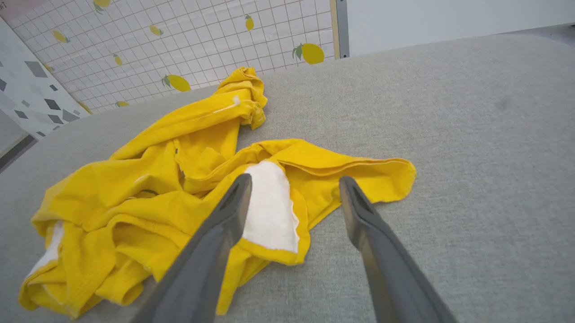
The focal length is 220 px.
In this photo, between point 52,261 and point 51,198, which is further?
point 51,198

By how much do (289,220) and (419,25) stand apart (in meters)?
1.075

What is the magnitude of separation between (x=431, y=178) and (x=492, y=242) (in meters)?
0.055

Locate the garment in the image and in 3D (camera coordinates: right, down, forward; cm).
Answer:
(179, 179), at (-9.7, 1.7, 19.8)

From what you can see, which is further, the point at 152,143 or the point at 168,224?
the point at 152,143

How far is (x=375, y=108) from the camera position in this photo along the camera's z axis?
0.802 feet

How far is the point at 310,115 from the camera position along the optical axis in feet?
0.849

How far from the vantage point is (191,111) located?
23.5 cm

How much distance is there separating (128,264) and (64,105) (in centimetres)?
139.6

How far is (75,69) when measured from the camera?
0.921m

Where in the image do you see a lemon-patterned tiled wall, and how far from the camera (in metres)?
(179, 41), 0.827 metres

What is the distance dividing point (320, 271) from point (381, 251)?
91 millimetres

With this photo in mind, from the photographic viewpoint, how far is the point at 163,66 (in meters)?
0.899

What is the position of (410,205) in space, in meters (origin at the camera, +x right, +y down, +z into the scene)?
(0.089, 0.032, 0.160)

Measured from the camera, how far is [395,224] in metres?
0.153

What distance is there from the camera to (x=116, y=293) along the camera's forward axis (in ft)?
0.464

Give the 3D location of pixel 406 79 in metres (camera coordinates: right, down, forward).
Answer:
(0.150, -0.104, 0.277)

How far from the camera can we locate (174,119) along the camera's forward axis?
0.761 feet

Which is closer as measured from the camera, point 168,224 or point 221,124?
point 168,224
